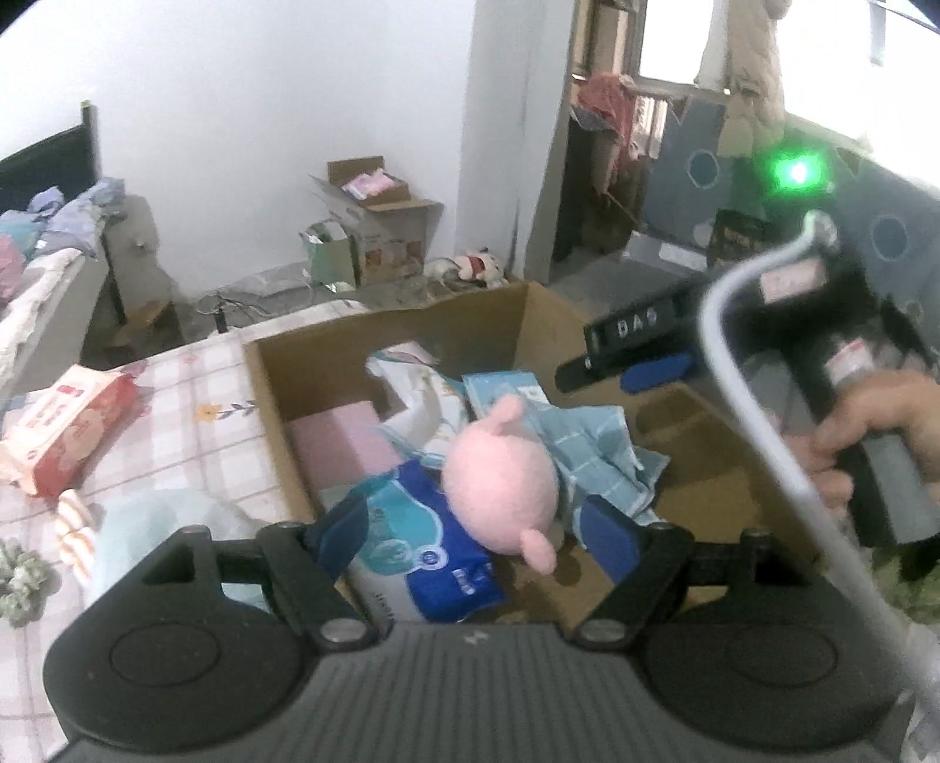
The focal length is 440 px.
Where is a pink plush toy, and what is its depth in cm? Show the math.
Position in the image: (500, 480)
Edge pixels: (472, 424), (545, 574)
Size in pixels = √((545 − 472)² + (574 − 424)²) = 167 px
True size ≈ 10.5 cm
Depth = focal length × true size ÷ size in pixels = 440 × 10.5 ÷ 167 = 27.7 cm
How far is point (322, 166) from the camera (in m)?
1.587
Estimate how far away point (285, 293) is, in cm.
162.5
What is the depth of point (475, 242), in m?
1.599
